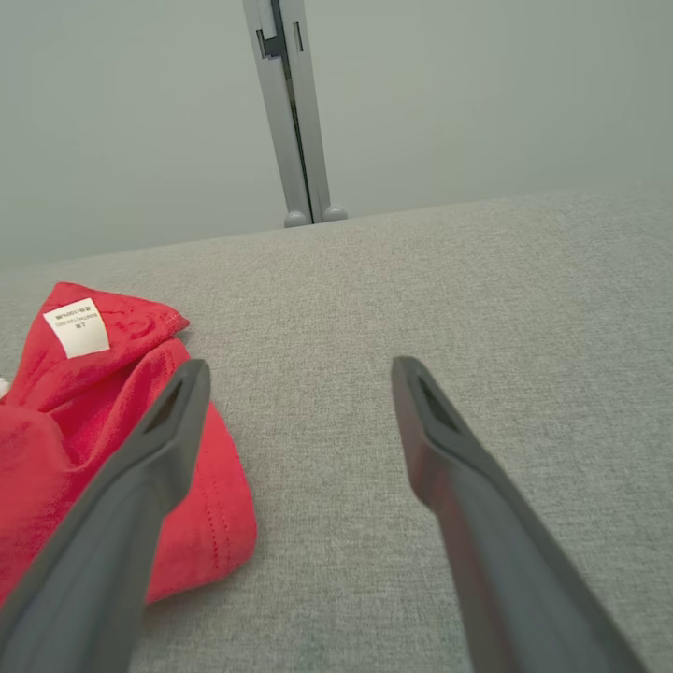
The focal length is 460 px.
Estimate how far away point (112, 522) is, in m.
0.067
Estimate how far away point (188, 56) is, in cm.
65.5
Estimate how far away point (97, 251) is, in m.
0.861
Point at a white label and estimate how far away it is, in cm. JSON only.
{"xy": [74, 321], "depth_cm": 24.4}
